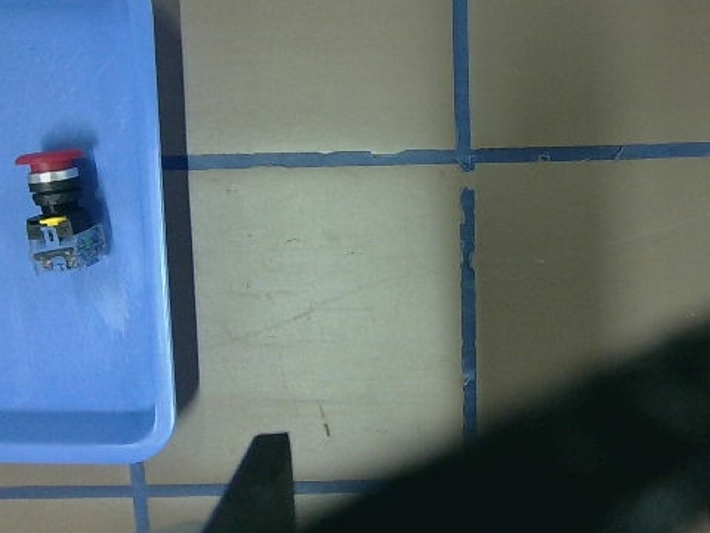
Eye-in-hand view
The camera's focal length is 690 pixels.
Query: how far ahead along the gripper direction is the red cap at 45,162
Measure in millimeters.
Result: 273 mm ahead.
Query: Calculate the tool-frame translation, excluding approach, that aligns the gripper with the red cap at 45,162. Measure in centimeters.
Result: It's 26.2 cm left and 4.9 cm up in the gripper's frame.
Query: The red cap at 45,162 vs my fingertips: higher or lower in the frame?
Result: The red cap at 45,162 is higher in the frame.
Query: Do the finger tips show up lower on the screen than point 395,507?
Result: No.
